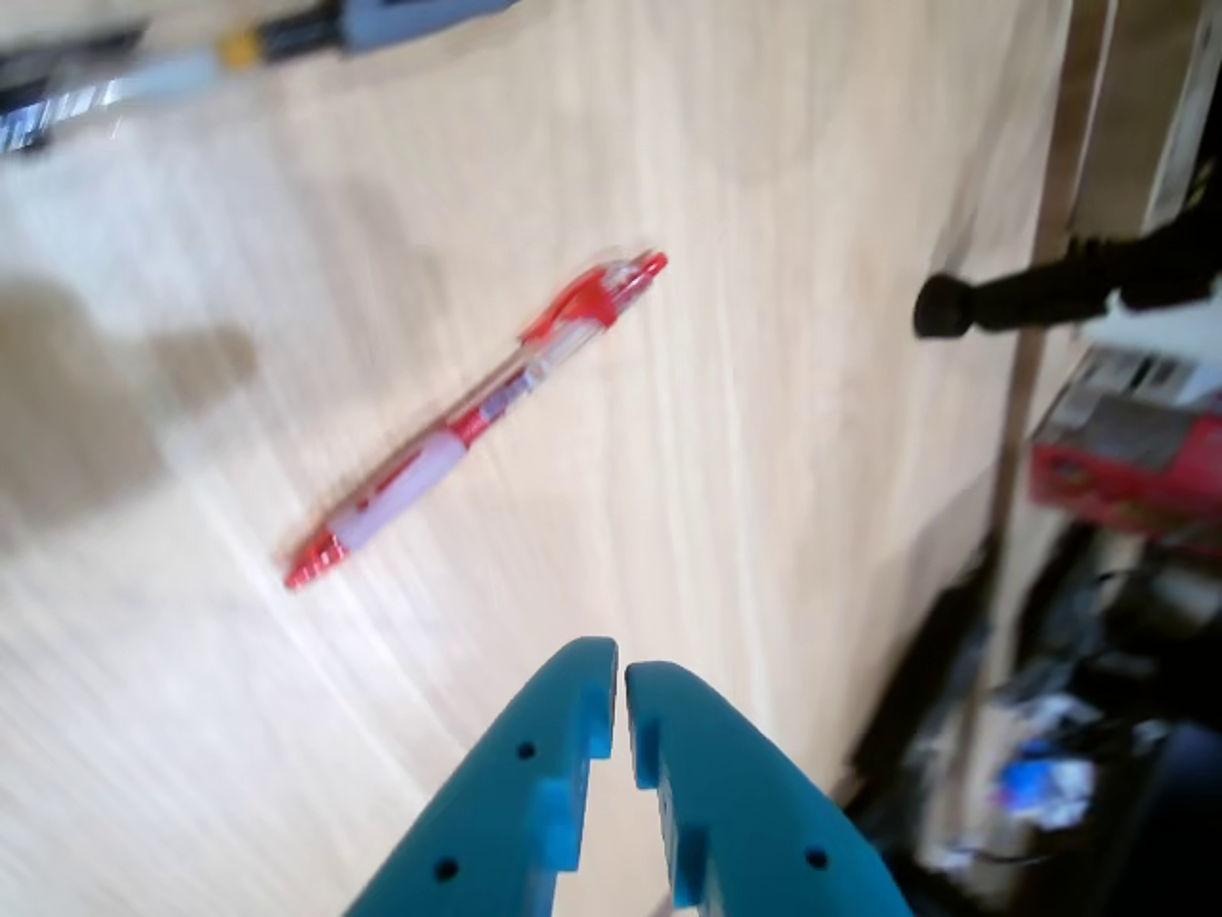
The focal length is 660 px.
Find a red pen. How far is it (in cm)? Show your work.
Location: (472, 411)
Edge pixels: (287, 587), (650, 248)
Apparent span = sqrt((650 - 287)^2 + (587 - 248)^2) = 497 px
Actual span ≈ 15.5 cm
Distance = focal length * actual span / apparent span = 660 * 15.5 / 497 = 20.6 cm
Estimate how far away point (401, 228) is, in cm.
16.7
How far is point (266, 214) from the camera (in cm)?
14.7
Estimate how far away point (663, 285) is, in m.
0.230
